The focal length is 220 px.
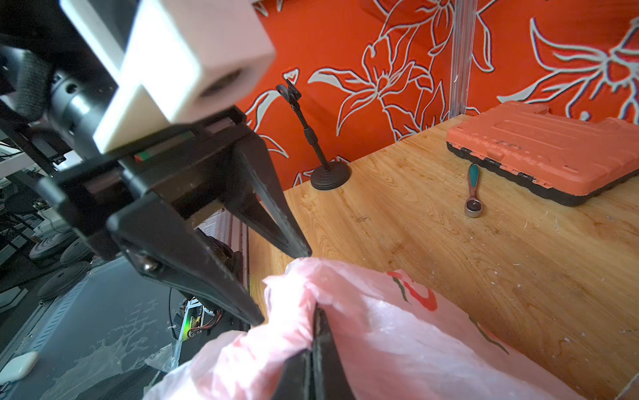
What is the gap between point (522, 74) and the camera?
0.53 meters

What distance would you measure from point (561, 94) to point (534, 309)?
1.506 ft

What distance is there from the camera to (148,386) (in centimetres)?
34.8

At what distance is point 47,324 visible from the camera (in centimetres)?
53.1

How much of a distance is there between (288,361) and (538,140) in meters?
0.58

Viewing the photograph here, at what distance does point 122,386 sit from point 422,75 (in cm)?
93.8

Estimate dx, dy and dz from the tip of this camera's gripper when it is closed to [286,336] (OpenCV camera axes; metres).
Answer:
(-0.010, -0.005, -0.018)

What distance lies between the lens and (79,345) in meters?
0.45

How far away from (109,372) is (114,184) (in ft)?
1.60

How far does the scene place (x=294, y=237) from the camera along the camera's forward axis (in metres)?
0.13

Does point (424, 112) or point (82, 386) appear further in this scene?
point (424, 112)

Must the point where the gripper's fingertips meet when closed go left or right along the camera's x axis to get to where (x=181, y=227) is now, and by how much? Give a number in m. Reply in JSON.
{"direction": "left", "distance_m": 0.061}

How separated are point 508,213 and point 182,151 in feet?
1.63

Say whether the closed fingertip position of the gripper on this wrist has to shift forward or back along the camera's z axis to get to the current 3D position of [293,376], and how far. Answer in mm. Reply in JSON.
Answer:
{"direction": "back", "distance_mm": 33}

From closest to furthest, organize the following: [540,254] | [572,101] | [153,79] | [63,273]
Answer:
[153,79] → [540,254] → [572,101] → [63,273]

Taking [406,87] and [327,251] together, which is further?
[406,87]

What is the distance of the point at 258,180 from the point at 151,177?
5.0 centimetres

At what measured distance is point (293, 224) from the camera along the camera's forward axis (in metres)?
0.13

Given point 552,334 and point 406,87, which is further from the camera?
point 406,87

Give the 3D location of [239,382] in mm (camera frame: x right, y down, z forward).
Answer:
(-26, 61, 79)

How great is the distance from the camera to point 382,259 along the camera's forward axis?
398mm

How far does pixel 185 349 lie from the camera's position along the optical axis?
0.37m

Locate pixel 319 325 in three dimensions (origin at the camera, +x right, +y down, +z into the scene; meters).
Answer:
(0.002, 0.045, 0.083)

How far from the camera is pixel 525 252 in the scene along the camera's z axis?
334 mm

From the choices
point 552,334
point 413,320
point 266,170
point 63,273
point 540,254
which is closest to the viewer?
point 413,320

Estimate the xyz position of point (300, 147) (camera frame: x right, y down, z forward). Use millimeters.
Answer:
(-36, -133, 670)

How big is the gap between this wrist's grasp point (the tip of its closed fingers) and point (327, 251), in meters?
0.36
